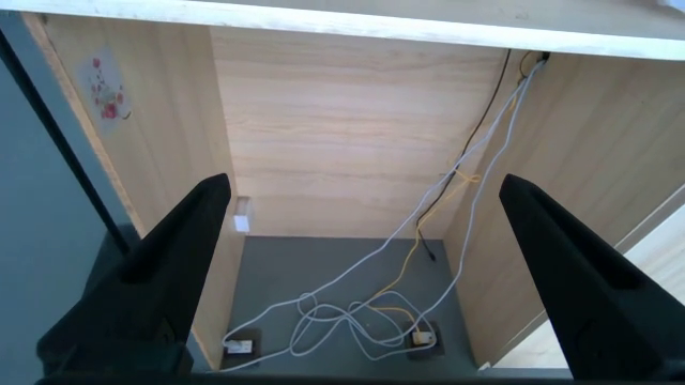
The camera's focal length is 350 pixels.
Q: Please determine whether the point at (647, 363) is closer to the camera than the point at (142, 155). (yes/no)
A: yes
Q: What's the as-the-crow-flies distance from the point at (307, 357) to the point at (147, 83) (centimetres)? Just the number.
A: 82.5
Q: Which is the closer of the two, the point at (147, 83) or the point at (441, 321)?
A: point at (147, 83)
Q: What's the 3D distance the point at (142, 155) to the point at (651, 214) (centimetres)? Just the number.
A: 74.9
